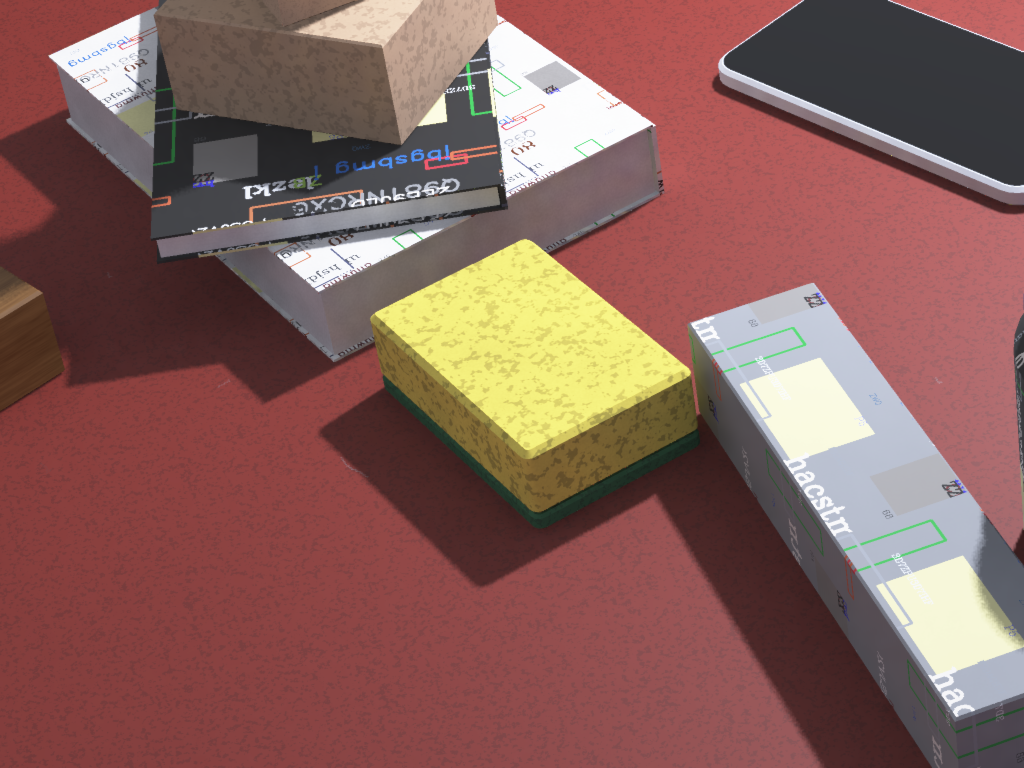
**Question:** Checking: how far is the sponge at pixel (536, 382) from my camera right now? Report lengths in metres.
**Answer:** About 1.03 meters.

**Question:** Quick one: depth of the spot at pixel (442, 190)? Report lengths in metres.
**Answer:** About 1.11 meters.

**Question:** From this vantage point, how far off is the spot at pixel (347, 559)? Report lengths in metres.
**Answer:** About 1.03 meters.

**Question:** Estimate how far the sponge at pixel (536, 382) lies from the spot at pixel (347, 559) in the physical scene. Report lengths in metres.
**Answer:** About 0.08 meters.

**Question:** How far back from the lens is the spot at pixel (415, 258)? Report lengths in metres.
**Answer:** About 1.11 meters.

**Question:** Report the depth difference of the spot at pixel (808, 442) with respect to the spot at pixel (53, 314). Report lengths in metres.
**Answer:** About -0.17 meters.

